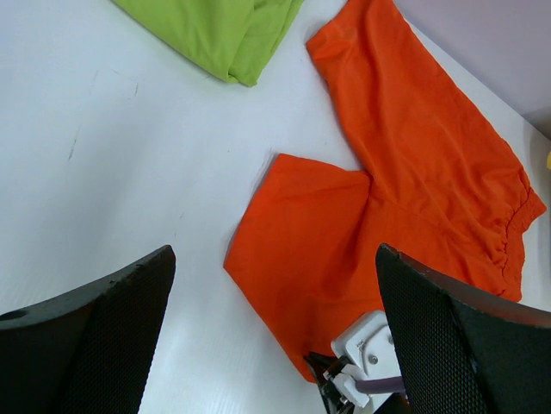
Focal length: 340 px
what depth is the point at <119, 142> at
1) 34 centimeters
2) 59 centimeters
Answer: 1
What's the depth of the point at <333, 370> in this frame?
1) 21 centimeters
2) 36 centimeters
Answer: 1
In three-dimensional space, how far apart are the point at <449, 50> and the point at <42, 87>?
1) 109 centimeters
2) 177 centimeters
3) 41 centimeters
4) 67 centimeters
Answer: 4
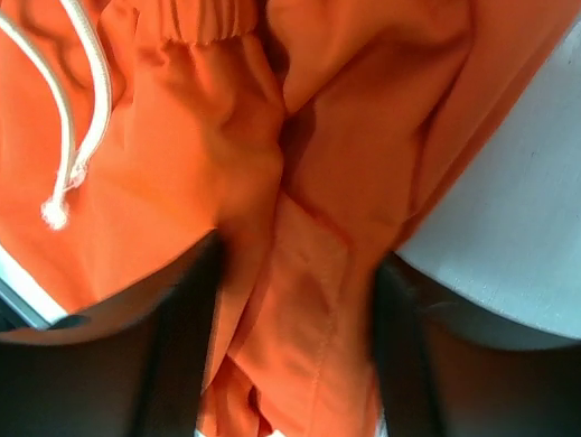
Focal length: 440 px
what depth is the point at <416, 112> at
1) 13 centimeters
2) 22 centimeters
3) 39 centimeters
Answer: 1
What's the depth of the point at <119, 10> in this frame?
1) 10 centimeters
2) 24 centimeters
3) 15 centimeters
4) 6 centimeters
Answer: 3
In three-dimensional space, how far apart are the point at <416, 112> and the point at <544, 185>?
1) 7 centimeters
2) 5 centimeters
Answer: 2
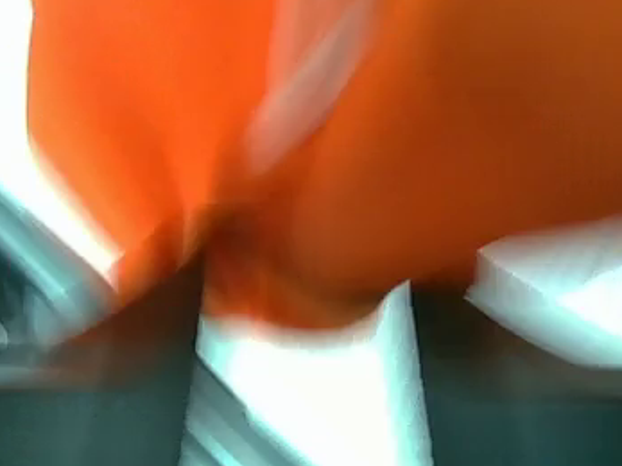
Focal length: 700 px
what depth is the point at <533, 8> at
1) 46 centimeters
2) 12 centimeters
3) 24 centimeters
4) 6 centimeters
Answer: 2
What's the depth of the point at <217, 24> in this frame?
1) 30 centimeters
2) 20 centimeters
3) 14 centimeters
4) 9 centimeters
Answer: 3
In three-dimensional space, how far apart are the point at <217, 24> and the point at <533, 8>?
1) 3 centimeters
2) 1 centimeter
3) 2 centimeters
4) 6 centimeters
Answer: 4
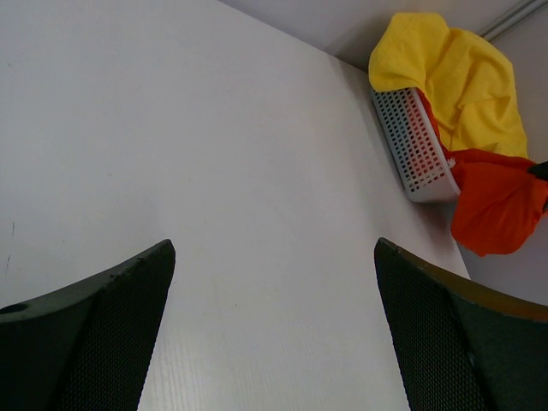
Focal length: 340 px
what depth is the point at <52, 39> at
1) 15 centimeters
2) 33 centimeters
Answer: 2
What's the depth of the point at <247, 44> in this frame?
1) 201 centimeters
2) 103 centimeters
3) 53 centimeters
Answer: 3
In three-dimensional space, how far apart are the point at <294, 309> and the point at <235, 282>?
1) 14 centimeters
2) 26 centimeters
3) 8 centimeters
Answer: 3
